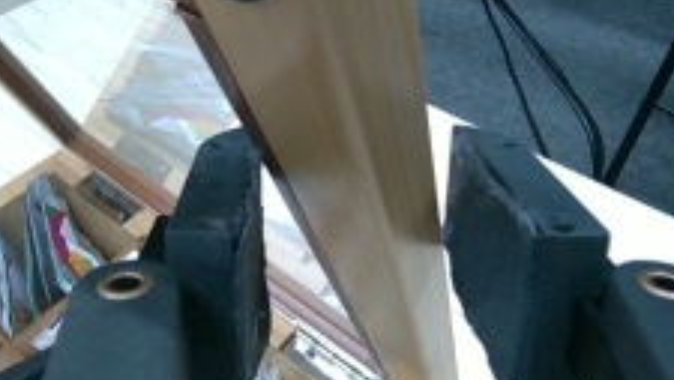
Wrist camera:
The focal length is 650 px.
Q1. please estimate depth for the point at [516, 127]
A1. around 137.8cm

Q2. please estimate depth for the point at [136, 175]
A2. around 30.7cm

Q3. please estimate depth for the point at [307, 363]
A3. around 25.6cm

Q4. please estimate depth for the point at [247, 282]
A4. around 7.6cm

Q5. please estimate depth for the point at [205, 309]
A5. around 7.2cm

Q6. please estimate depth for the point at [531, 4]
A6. around 169.4cm

